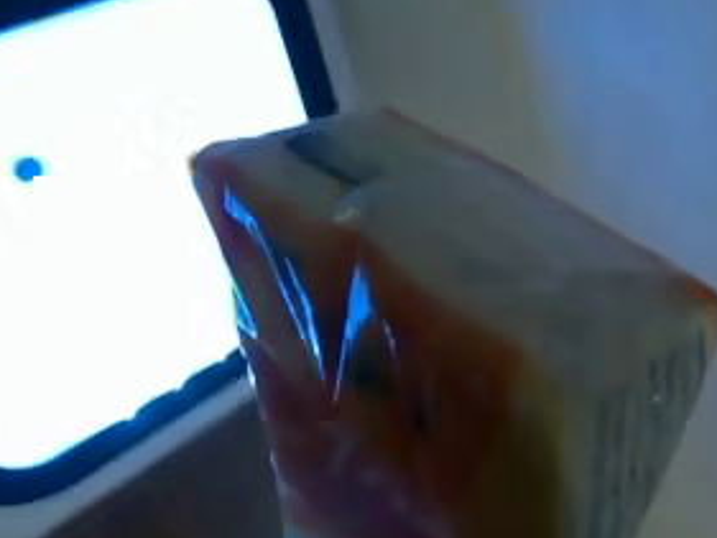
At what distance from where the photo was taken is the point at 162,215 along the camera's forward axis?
6.00 inches

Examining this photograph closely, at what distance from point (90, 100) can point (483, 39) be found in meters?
0.084

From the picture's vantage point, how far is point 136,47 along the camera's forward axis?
0.476ft

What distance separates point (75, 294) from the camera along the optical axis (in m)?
0.145

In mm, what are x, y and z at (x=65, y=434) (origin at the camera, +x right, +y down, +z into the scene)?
(-48, 28, 148)

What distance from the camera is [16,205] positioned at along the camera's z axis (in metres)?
0.138

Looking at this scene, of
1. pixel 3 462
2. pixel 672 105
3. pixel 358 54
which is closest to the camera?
pixel 3 462

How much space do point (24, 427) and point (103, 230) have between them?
0.034m

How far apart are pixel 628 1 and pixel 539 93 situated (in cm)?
2.9

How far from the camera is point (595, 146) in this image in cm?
18.1

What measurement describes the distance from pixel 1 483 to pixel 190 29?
0.080m

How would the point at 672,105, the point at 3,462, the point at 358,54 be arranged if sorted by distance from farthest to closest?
the point at 358,54 > the point at 672,105 > the point at 3,462

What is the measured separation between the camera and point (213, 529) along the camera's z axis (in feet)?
0.913

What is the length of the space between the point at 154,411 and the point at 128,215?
0.035 m

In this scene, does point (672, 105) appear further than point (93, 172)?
Yes

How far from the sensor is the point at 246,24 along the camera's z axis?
0.510 ft

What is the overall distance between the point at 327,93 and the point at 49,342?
0.069 meters

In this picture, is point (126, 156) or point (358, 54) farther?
point (358, 54)

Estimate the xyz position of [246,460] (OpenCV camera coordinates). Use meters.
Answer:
(-0.036, 0.065, 0.289)

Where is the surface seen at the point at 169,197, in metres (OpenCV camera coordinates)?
(-0.032, -0.012, 0.153)

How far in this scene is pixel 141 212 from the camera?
15.0cm

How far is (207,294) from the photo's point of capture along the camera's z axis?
160 mm
